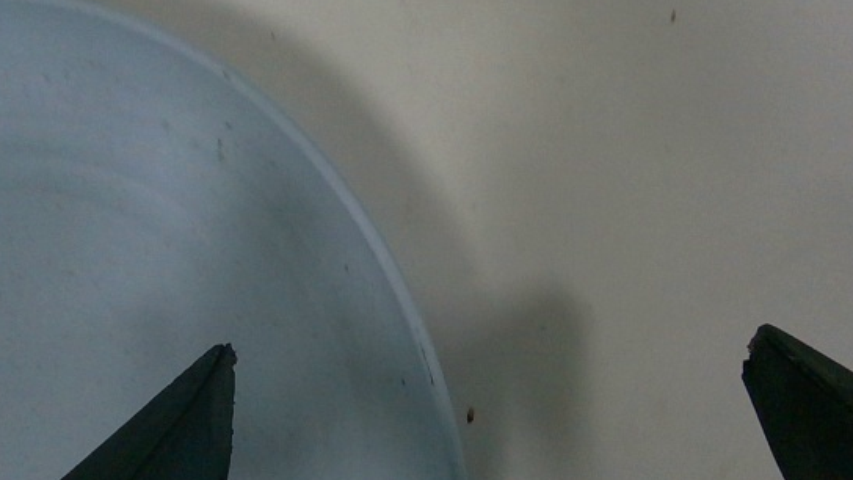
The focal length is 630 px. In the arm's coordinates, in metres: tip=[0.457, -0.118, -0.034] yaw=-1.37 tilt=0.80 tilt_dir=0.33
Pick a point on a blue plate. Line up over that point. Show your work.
Blue plate: pixel (116, 297)
Spot straight below the gripper: (472, 358)
Error right in the picture ~ -0.081 m
Error up in the picture ~ 0.012 m
Picture right, in the arm's axes = (cos(yaw), sin(yaw)) = (cos(-1.37), sin(-1.37)) = (0.199, -0.980)
Picture up, in the arm's axes = (-sin(yaw), cos(yaw)) = (0.980, 0.199)
Move = error right * picture right + error up * picture up = -0.081 * (0.199, -0.980) + 0.012 * (0.980, 0.199) = (-0.004, 0.082) m
Target = tip + move = (0.457, -0.118) + (-0.004, 0.082) = (0.453, -0.036) m
Length of the move = sqrt((-0.004)**2 + 0.082**2) = 0.082 m
Lined up before the move (within 0.02 m)? 0.082 >= 0.02, so no
